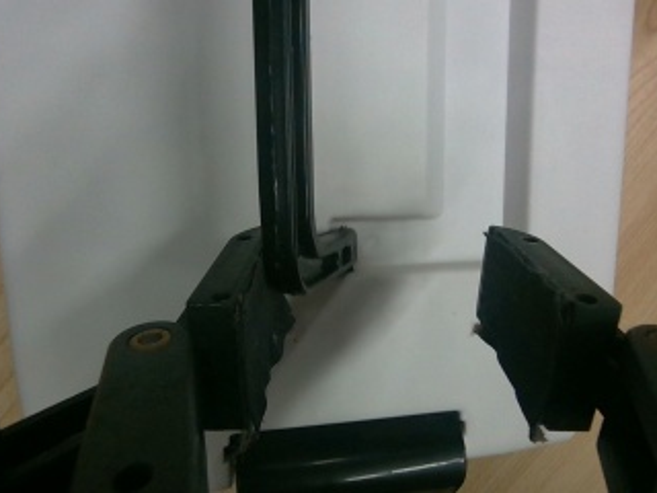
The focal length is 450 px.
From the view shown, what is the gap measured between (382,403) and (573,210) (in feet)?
0.282

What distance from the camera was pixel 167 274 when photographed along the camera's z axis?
115mm

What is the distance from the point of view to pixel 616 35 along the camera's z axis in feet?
0.444

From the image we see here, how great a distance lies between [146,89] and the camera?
121 millimetres

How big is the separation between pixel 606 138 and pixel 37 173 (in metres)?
0.167

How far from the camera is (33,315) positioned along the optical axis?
12.3 cm

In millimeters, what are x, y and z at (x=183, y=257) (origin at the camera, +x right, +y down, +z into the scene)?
(-39, 3, 120)

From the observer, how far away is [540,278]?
7.8 centimetres

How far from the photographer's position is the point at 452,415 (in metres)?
0.141

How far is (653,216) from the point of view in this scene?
166mm

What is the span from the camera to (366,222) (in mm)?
134

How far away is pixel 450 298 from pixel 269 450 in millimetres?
71

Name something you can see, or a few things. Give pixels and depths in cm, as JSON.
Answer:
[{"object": "black handle", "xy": [280, 134], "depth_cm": 6.9}, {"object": "white lid", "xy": [111, 155], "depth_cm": 12.1}]

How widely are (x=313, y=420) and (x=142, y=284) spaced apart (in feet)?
0.212

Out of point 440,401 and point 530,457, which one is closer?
point 440,401

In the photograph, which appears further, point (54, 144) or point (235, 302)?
point (54, 144)

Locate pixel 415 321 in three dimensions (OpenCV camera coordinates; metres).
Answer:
(0.027, 0.023, 0.138)
